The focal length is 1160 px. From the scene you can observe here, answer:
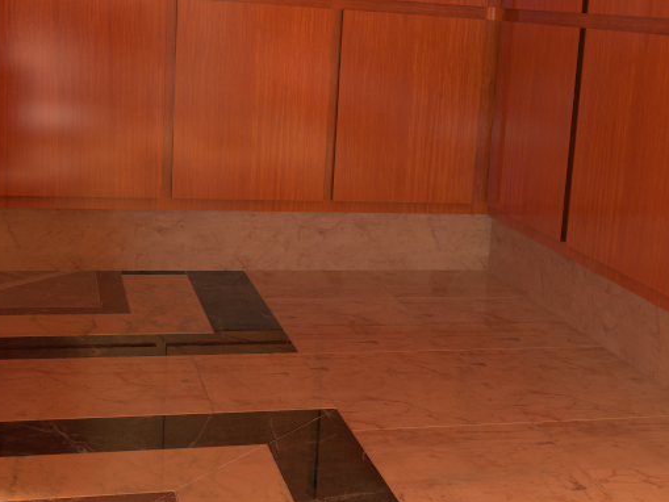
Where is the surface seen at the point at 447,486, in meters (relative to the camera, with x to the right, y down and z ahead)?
(0.26, 0.54, 2.67)

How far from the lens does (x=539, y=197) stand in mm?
4253

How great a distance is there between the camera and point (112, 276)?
14.6 ft

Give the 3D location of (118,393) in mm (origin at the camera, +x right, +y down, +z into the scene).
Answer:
(-575, 382, 3190)

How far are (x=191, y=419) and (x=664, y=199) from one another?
4.91ft

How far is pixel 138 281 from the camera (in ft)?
14.4

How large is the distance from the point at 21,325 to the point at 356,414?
125 centimetres

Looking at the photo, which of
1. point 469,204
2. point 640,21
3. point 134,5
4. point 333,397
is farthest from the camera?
point 469,204

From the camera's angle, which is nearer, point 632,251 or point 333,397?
point 333,397

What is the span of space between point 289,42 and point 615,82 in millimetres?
1360

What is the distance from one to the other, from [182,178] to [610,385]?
6.15 feet

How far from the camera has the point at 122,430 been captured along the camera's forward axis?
9.61ft

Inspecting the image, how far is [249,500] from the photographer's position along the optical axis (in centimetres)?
256

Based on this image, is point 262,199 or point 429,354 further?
point 262,199

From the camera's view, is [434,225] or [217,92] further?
[434,225]

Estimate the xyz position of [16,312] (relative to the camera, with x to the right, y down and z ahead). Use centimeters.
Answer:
(-104, 20, 392)

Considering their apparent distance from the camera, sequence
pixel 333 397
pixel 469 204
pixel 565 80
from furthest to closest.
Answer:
pixel 469 204
pixel 565 80
pixel 333 397

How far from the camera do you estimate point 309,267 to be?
4729mm

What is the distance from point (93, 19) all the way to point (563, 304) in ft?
6.53

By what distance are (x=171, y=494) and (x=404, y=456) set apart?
0.59 m

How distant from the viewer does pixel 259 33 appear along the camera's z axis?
4.43 meters

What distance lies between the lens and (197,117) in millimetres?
4450

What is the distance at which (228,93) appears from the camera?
445 cm
